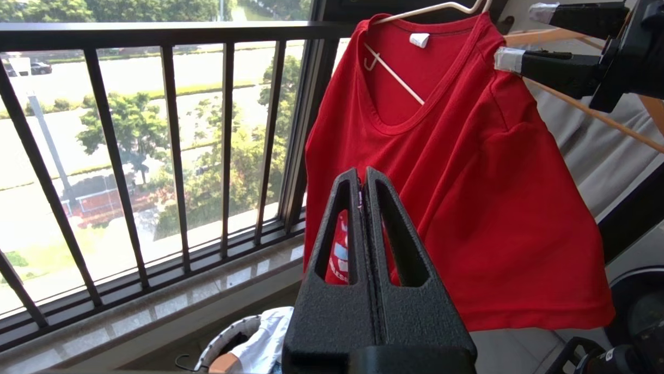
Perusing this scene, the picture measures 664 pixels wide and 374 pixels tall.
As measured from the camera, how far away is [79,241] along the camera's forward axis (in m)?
1.010

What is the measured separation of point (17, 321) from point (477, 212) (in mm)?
1316

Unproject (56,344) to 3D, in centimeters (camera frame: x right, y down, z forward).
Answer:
(-84.7, 48.5, 107.0)

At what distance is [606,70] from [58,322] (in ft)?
4.632

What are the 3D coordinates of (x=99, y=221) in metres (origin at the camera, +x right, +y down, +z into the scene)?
(-0.666, 0.098, 1.006)

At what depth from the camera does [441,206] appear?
1.328 ft

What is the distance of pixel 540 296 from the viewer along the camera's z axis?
358 mm

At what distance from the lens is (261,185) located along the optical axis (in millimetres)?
1305

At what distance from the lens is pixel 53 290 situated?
1.062 m

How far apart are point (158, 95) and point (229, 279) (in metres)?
0.764

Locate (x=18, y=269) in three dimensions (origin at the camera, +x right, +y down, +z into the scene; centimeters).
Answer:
(-86.0, 22.5, 95.7)

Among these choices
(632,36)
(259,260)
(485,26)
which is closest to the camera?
(632,36)

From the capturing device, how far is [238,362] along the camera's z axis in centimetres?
106.4

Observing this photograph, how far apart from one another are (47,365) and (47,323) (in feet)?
0.405

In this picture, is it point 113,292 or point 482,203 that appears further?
point 113,292

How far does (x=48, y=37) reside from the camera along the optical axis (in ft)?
2.135

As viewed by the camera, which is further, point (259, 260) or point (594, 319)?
point (259, 260)

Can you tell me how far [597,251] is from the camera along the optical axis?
33.6 cm

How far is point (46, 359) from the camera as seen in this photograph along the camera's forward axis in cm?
103.3

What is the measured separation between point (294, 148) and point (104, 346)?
0.905 m

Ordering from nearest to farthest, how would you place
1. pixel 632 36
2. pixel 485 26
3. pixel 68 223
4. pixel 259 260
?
pixel 632 36 → pixel 485 26 → pixel 68 223 → pixel 259 260

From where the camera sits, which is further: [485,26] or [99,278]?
[99,278]

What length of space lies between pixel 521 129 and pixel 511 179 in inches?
2.10
